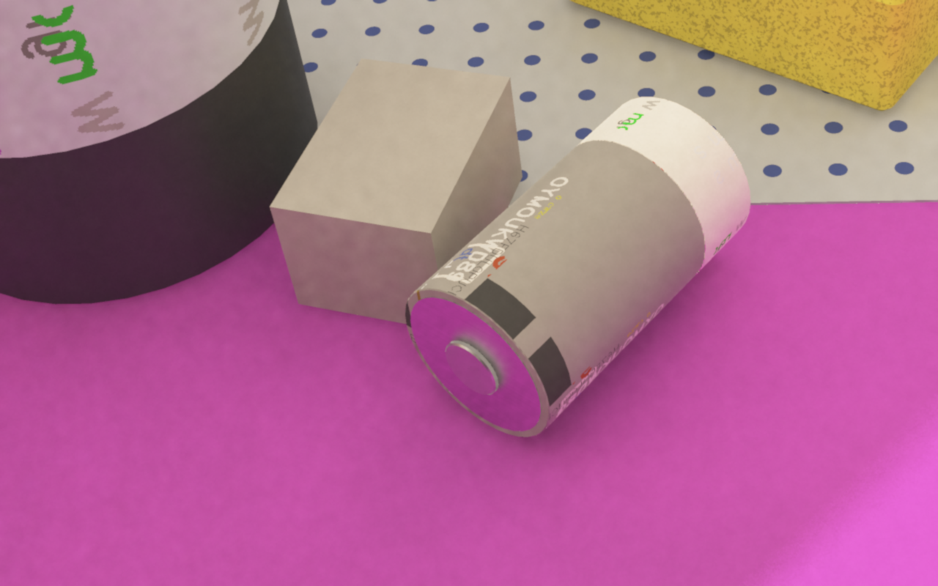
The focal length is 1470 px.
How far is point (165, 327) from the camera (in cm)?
29.5
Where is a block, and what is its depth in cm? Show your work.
Location: (396, 184)
Edges: (326, 308), (471, 72)
Apparent size = sqrt((471 - 326)**2 + (308 - 72)**2) = 277 px
Real size ~ 5.5 cm
Depth = focal length * real size / apparent size = 1470 * 5.5 / 277 = 29.2 cm
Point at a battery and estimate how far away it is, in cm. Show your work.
Location: (579, 265)
Edges: (447, 392), (712, 127)
Apparent size = sqrt((712 - 447)**2 + (392 - 127)**2) = 375 px
Real size ~ 6.8 cm
Depth = focal length * real size / apparent size = 1470 * 6.8 / 375 = 26.7 cm
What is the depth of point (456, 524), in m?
0.253
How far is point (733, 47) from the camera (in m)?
0.325
